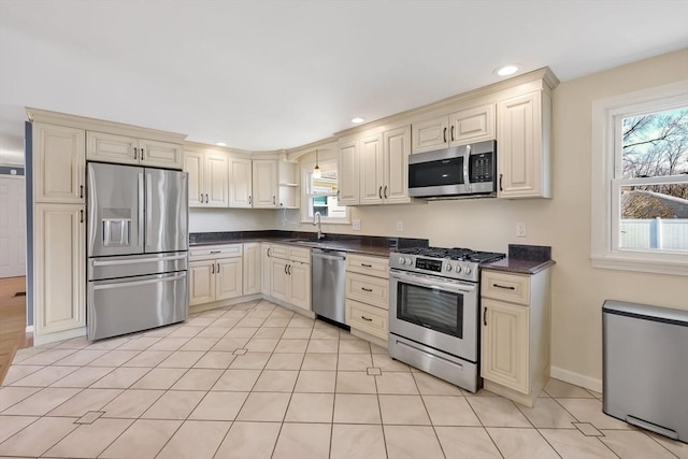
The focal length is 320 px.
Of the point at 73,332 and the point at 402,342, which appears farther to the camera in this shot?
the point at 73,332

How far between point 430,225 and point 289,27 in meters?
2.25

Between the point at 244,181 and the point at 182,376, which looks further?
the point at 244,181

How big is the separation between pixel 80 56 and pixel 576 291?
3.89 m

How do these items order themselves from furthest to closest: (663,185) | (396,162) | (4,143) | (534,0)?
(4,143)
(396,162)
(663,185)
(534,0)

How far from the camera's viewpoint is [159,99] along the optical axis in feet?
9.17

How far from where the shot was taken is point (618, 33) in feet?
6.06

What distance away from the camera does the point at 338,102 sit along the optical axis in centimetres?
290

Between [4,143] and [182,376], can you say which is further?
[4,143]

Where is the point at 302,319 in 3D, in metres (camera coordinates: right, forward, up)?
(-0.51, 3.90, -1.12)

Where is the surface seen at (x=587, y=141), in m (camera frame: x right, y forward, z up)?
(1.82, 2.36, 0.66)

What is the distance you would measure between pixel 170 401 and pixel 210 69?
7.68 feet

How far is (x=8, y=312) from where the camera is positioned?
4.11 metres

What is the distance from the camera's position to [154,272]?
3.53 metres

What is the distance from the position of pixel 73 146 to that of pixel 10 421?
2489 millimetres

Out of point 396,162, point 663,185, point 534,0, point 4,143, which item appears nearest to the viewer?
point 534,0

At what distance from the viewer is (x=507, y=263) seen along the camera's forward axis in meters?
2.35

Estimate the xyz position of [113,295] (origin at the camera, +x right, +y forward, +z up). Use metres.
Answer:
(-2.39, 3.28, -0.68)

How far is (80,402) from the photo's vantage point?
2.15 meters

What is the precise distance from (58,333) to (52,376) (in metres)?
0.94

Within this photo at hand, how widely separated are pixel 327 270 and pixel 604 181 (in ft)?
8.53

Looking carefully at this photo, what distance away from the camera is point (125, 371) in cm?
259

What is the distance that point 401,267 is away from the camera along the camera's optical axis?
2.75m
